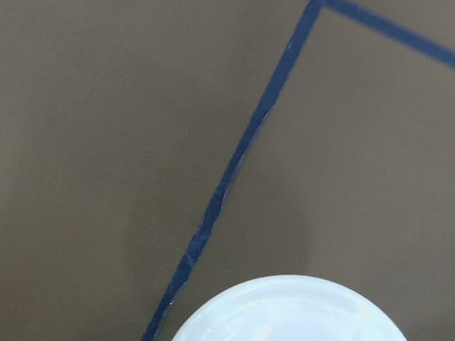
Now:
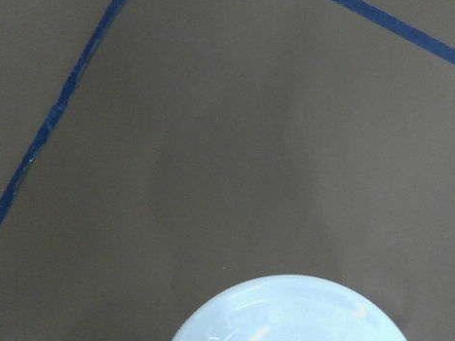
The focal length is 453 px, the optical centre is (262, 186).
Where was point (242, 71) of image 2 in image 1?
[415, 184]
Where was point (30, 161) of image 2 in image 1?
[172, 304]
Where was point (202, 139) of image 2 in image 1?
[375, 266]
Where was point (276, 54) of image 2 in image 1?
[452, 162]
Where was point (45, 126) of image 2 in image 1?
[185, 259]
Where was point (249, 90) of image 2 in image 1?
[426, 205]
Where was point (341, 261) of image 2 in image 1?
out of view
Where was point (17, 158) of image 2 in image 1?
[154, 301]
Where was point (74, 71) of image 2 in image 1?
[218, 193]
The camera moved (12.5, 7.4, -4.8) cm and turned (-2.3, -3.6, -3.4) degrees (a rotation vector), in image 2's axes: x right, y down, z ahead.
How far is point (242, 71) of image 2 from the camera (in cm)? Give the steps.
Same point in image 1: (415, 184)
Lens distortion: small
Corrected for the turn = (415, 184) rotated by (2.3, 3.6, 3.4) degrees = (448, 176)
Parallax in x = 448 − 242 = 206 px
Pixels from centre = 448 − 262 = 186 px
Depth = (focal length × move right − pixels from centre × move ahead) / parallax = (453 × 12.5 − 186 × (-4.8)) / 206 = (5662.5 − (-892.8)) / 206 = 6555.3 / 206 = 31.8 cm
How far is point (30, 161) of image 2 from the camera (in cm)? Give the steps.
Same point in image 1: (172, 304)
Lens distortion: small
Corrected for the turn = (172, 304) rotated by (2.3, 3.6, 3.4) degrees = (196, 279)
Parallax in x = 196 − 30 = 166 px
Pixels from centre = 196 − 262 = -66 px
Depth = (focal length × move right − pixels from centre × move ahead) / parallax = (453 × 12.5 − (-66) × (-4.8)) / 166 = (5662.5 − 316.8) / 166 = 5345.7 / 166 = 32.2 cm
